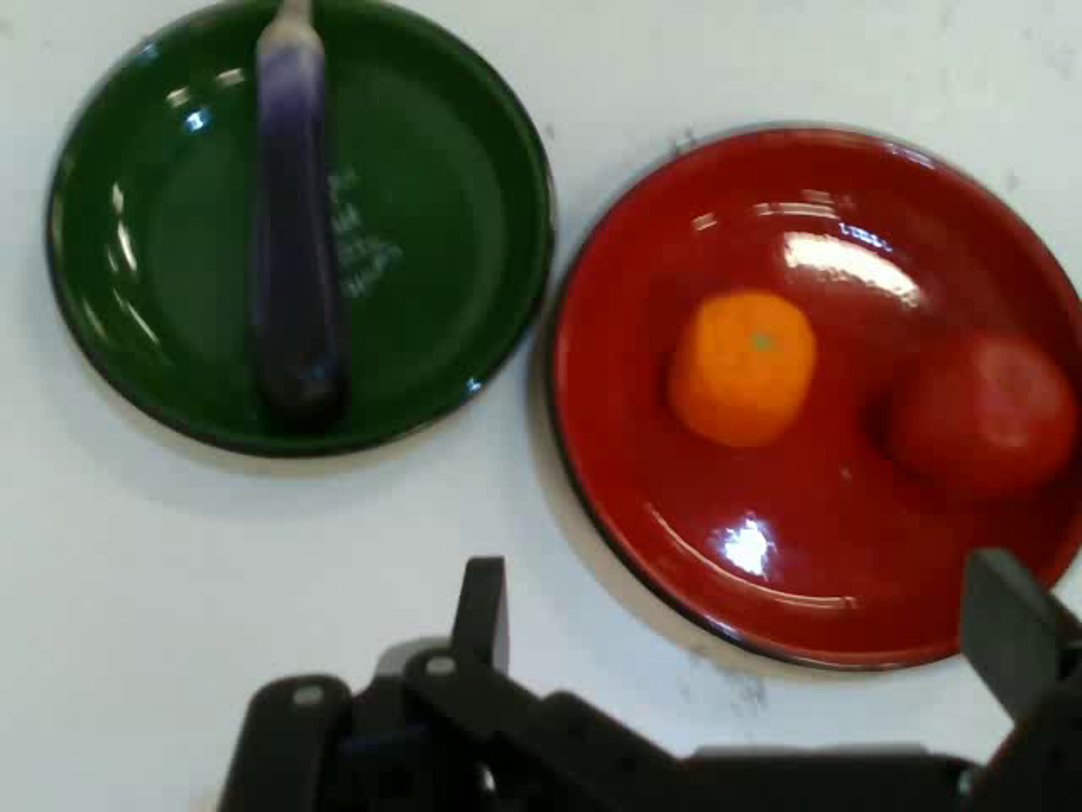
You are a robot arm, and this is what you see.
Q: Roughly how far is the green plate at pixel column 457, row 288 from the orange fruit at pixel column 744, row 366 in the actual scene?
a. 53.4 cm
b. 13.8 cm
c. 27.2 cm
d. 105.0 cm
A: b.
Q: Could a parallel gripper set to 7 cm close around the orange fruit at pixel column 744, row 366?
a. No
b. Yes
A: b.
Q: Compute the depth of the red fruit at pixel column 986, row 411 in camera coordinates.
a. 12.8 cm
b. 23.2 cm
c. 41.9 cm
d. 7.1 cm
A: c.
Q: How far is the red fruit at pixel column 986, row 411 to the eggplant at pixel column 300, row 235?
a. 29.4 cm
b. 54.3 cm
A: a.
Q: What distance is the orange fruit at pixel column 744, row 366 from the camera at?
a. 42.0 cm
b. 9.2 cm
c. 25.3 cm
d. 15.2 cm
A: a.
